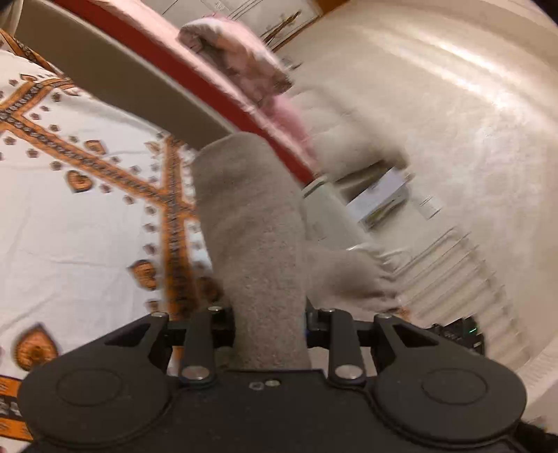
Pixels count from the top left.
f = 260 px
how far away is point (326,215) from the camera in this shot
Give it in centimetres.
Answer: 104.0 cm
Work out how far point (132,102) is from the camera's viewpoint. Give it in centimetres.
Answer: 60.8 cm
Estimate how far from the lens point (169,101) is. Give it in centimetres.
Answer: 66.0 cm
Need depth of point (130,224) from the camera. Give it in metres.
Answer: 0.166 m
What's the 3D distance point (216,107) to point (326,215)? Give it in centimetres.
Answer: 59.3 cm
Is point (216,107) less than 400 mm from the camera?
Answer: no
